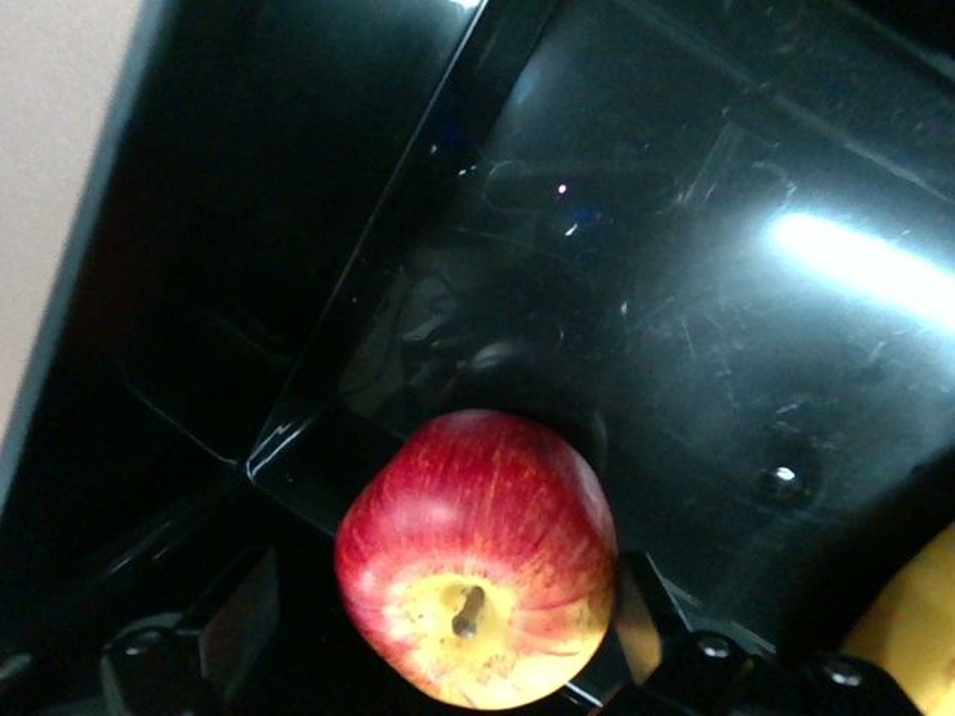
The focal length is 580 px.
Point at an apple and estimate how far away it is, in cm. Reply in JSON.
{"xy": [478, 557], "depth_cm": 12.8}
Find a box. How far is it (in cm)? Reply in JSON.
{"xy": [702, 313], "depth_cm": 16.9}
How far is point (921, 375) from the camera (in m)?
0.16
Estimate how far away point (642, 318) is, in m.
0.17
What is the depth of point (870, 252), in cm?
15.6
